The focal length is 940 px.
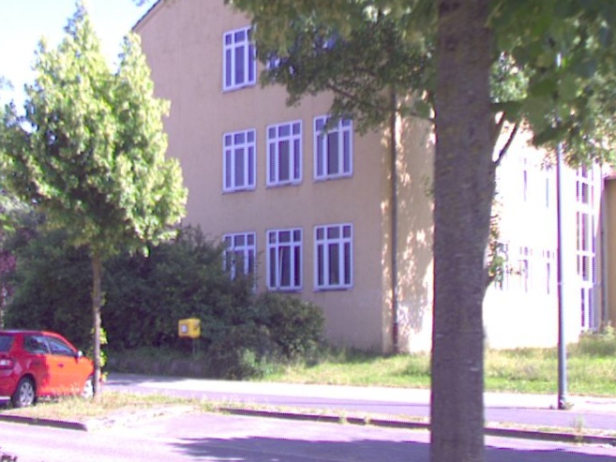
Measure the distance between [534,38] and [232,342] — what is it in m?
21.2

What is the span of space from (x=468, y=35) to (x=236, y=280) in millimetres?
24006

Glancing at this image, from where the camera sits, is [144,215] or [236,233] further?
[236,233]

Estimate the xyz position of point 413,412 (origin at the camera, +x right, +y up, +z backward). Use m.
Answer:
(1.82, -3.08, -16.34)

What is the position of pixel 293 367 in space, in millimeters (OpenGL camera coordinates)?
(-398, -3542, -24700)

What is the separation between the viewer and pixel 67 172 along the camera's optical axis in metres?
15.3

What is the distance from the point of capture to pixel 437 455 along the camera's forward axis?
36.3 ft

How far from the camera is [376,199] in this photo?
2974 centimetres

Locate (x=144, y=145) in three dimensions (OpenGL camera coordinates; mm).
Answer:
(-2743, 1390, -15594)

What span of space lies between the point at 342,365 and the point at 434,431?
10.8 metres

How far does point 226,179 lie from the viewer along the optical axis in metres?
33.7

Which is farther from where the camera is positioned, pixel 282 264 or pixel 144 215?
pixel 282 264

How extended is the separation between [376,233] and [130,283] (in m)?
7.83

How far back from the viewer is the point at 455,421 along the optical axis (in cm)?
1502

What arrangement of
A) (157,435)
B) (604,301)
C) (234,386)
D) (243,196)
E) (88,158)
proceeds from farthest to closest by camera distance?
(604,301) → (243,196) → (234,386) → (88,158) → (157,435)

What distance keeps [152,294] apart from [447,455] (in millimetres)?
17129

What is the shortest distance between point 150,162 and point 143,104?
958 millimetres

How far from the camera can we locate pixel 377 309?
29395 millimetres

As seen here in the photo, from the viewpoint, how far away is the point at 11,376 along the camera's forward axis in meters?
16.3

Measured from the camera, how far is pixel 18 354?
1664 centimetres

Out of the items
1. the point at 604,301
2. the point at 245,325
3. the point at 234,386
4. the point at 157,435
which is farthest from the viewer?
the point at 604,301

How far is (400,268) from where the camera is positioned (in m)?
30.4

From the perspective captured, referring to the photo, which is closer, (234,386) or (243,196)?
(234,386)
